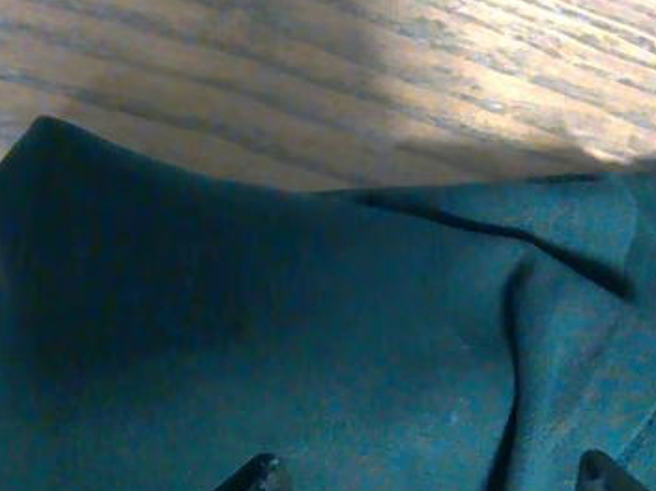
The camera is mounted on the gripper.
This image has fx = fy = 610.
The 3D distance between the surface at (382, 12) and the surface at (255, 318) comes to 92mm.
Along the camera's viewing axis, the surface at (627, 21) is 194mm out.
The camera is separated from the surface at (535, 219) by 177mm.
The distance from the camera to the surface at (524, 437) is 176mm.
